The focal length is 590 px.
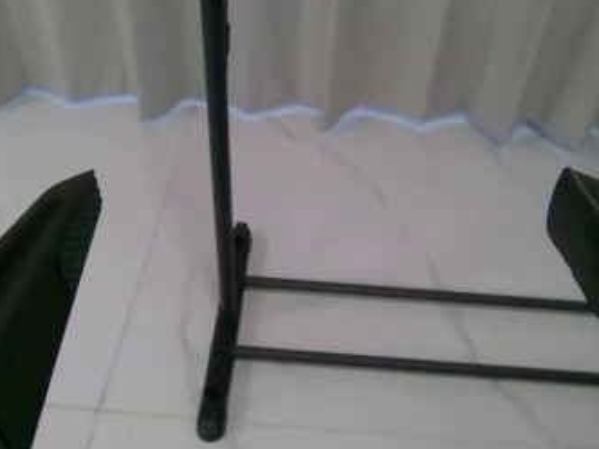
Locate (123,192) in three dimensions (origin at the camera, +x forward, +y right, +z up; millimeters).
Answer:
(1163, -354, 66)

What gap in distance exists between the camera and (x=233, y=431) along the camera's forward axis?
0.824 metres

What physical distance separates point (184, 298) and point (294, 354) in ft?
0.703

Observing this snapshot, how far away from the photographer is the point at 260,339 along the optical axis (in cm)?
94.1

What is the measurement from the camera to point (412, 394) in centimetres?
89.0

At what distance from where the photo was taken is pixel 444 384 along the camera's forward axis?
90.4cm

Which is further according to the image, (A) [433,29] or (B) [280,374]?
(A) [433,29]

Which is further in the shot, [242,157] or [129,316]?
[242,157]

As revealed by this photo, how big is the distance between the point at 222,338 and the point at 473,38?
32.99 inches

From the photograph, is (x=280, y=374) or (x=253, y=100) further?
(x=253, y=100)

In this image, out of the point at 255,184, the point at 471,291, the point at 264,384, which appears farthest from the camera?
the point at 255,184

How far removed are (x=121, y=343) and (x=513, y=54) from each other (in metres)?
0.973

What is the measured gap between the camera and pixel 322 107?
1.316m

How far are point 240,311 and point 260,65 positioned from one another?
24.18 inches

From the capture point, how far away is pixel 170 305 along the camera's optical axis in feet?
3.198

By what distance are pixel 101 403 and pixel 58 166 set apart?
56.7 cm

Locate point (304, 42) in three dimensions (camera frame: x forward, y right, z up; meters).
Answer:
(1.272, 0.010, 0.402)

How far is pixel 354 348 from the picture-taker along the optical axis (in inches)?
37.11

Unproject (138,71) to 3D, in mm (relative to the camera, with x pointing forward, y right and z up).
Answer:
(1274, -359, 342)

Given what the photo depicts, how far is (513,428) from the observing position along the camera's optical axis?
0.862 m

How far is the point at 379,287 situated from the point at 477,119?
0.578m

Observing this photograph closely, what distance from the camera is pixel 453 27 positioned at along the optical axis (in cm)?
122.3

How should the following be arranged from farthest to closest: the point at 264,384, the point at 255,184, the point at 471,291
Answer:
the point at 255,184, the point at 471,291, the point at 264,384
